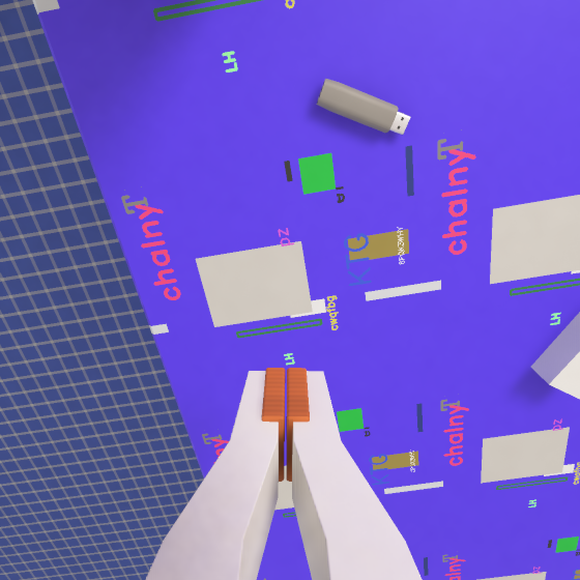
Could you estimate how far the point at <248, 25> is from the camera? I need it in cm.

15.5 cm.

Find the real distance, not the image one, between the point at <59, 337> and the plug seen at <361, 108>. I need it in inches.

Straight line: 54.1 in.

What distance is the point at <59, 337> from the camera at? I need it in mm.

It's about 1258 mm away.

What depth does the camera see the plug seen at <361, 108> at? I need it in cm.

Its depth is about 16.1 cm.

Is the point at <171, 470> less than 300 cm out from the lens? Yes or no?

Yes

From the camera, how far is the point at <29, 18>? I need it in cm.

Estimated at 91.2 cm.

